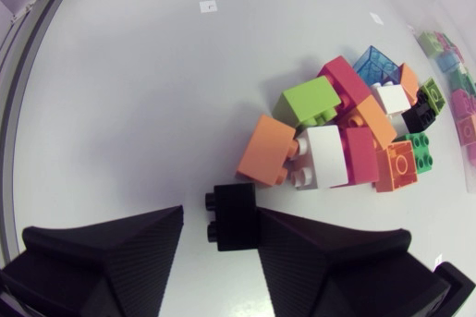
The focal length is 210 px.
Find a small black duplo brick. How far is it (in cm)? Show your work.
Pixel: (233, 222)
Opposite edges: (214, 218), (258, 215)
Span in pixels = √((258 − 214)² + (218 − 215)²) = 44 px
True span ≈ 2.0 cm
Distance = focal length × true span ÷ span in pixels = 210 × 2.0 ÷ 44 = 9.5 cm
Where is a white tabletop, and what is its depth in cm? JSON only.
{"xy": [117, 110], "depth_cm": 14.0}
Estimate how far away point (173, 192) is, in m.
0.128
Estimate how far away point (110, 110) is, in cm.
14.0
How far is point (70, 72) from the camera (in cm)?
15.1
